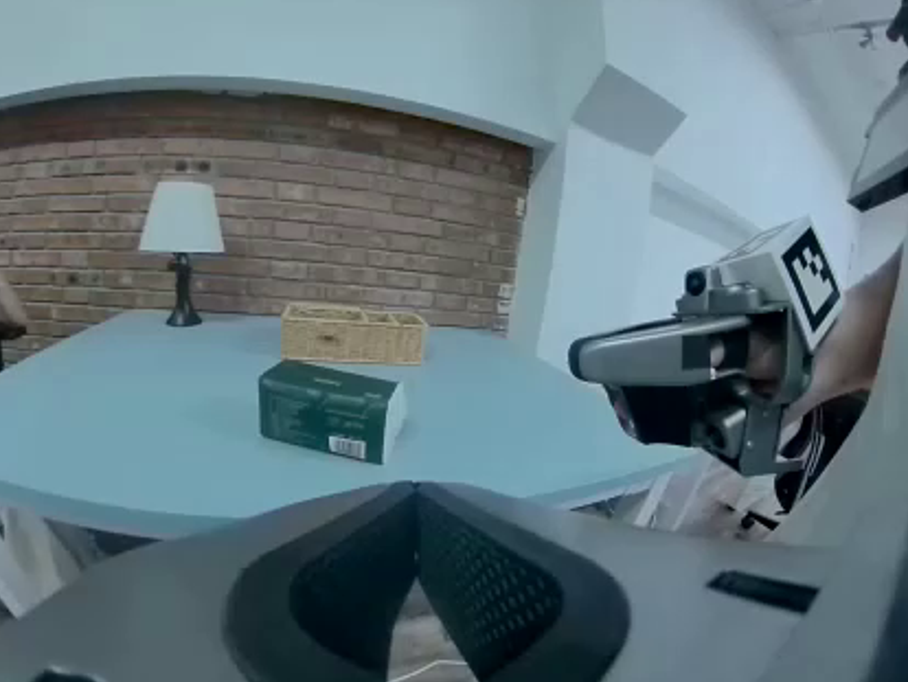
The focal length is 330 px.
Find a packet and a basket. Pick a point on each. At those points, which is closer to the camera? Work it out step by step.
Packet: at (334, 408), depth ≈ 35.2 cm
Basket: at (354, 334), depth ≈ 66.6 cm
Compare the depths: 35.2 < 66.6
Answer: packet
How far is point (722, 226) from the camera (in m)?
1.359
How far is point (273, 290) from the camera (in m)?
0.961
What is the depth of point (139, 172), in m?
0.766
